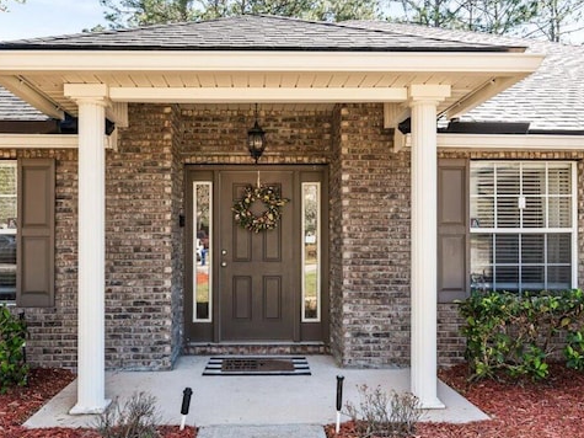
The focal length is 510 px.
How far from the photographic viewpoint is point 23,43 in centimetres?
380

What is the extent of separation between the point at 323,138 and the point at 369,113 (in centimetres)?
72

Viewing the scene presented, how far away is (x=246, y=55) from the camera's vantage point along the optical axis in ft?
12.8

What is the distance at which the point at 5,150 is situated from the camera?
17.7 feet

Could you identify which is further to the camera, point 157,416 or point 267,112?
point 267,112

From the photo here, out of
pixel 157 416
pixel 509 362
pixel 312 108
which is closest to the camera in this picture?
pixel 157 416

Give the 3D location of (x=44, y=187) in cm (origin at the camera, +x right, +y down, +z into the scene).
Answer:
(-265, -34, 539)

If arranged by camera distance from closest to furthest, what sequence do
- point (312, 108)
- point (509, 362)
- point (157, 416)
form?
point (157, 416) → point (509, 362) → point (312, 108)

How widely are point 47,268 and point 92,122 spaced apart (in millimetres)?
2100

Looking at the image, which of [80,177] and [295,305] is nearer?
[80,177]

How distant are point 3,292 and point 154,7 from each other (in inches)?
496

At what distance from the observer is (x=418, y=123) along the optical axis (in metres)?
4.30

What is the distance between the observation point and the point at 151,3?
51.5 feet

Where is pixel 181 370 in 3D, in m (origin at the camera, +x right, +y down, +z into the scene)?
(-1.17, 1.60, 5.31)

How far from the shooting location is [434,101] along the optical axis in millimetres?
4290

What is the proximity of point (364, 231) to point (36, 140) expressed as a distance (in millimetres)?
3586

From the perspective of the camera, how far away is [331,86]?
4.37 metres

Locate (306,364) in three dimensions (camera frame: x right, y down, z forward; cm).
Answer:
(16, 160, 560)

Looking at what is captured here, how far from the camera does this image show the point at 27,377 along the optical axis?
4834 mm

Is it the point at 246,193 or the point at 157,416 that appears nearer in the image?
the point at 157,416

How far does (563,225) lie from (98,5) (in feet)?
49.0

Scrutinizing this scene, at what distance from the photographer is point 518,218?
5861mm

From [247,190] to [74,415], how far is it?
10.4 ft
